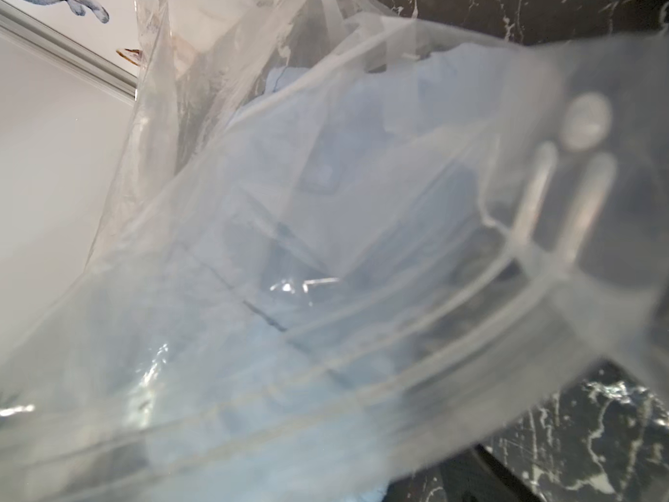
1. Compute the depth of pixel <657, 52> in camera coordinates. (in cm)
16.0 centimeters
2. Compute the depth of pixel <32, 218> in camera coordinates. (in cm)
51.2 centimeters
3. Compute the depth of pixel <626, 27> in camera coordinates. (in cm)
16.8 centimeters
